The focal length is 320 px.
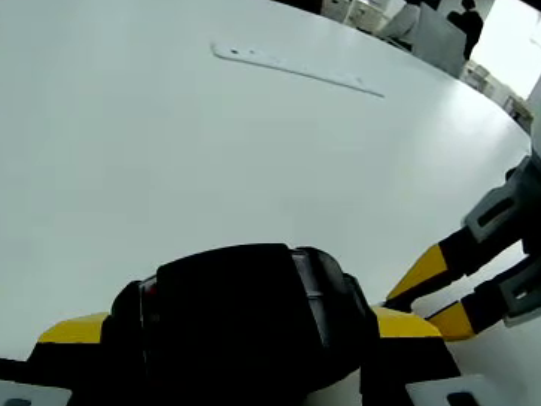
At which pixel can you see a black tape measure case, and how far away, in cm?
(236, 338), 7.2 cm

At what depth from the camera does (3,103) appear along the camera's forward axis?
18.2cm

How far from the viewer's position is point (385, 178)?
29.6 cm

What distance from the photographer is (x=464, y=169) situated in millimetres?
400

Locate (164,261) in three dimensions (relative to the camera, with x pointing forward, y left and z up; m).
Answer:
(0.160, 0.056, -0.032)

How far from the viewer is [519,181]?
0.527 ft

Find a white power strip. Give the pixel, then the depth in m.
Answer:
(295,69), 0.416 m

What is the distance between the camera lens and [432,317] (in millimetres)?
164

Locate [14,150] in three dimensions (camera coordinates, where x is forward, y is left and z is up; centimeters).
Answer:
(16.2, 17.4, 3.0)

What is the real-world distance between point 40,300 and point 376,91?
20.30 inches

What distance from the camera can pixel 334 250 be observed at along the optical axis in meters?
0.209

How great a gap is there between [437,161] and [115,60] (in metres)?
0.408

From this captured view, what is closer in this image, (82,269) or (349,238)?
(82,269)

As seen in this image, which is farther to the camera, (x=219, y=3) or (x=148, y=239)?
(x=219, y=3)

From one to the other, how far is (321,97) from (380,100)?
5.48 inches

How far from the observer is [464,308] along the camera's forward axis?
0.499ft

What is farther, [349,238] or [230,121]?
[230,121]

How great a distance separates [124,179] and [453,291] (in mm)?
256

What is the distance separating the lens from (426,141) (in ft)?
1.359
